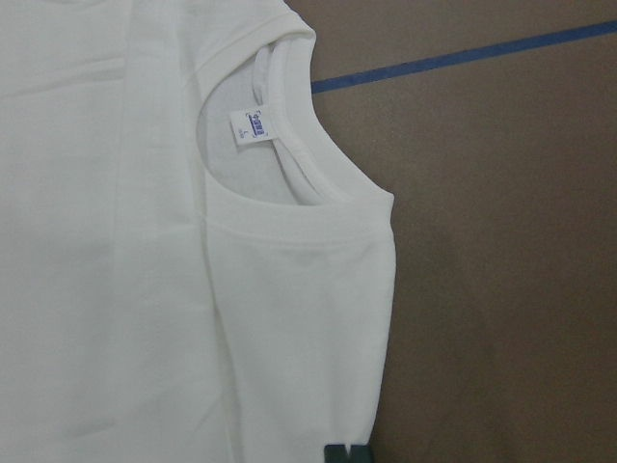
the small neck label span across: 2.4 cm.
